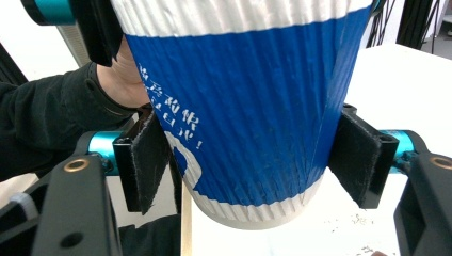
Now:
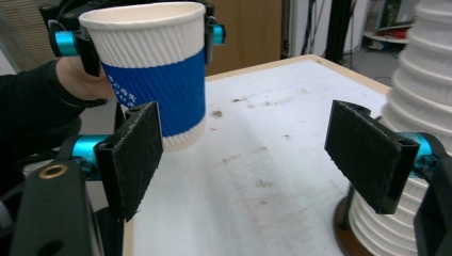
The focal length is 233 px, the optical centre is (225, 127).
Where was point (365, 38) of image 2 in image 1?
[445, 24]
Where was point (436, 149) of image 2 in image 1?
on the gripper
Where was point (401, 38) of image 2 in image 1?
out of view
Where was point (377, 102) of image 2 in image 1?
out of view
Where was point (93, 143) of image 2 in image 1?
on the gripper
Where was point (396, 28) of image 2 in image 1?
out of view
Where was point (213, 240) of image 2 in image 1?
out of view
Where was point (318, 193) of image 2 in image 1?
out of view
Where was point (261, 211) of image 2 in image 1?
out of view
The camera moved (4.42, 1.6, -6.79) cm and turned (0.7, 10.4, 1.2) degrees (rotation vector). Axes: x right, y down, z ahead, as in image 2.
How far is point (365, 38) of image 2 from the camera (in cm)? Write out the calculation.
Match in image 1: (445, 24)
Lens distortion: small
With the camera's turn undone = (445, 24) rotated by (-0.7, -10.4, -1.2) degrees = (374, 37)
Disparity in x = 374 - 365 = 9 px, too small to triangulate
Estimated depth ≈ 257.8 cm
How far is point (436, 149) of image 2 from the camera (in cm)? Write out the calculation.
Match in image 1: it moves with the camera, so can't triangulate
Estimated depth ≈ 7.4 cm
